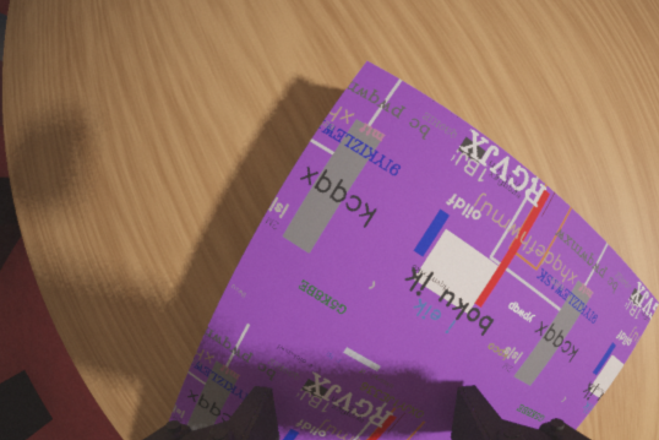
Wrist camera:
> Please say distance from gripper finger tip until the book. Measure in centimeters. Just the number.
3.9
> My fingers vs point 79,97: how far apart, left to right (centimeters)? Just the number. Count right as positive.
-16.2
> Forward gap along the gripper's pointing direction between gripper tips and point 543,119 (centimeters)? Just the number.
3.0
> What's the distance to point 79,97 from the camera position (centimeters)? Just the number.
11.3
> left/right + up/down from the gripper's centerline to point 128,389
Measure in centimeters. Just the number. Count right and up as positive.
(-13.6, -2.3)
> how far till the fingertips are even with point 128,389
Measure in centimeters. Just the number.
3.0
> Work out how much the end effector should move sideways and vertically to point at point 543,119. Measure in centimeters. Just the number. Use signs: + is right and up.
(7.9, 11.5)
